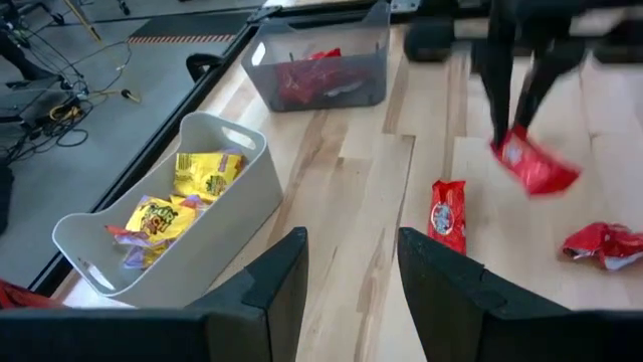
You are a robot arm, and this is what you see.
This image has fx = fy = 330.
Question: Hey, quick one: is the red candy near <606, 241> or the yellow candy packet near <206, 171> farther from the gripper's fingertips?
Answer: The yellow candy packet.

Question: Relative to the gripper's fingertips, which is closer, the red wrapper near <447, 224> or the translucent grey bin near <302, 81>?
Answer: The red wrapper.

